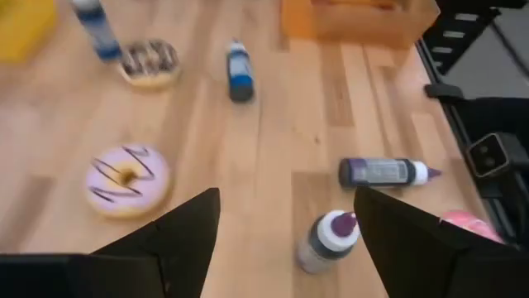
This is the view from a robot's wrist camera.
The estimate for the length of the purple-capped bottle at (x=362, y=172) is 12 cm.
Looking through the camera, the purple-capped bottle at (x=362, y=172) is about 29 cm away.
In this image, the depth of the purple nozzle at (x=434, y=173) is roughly 32 cm.
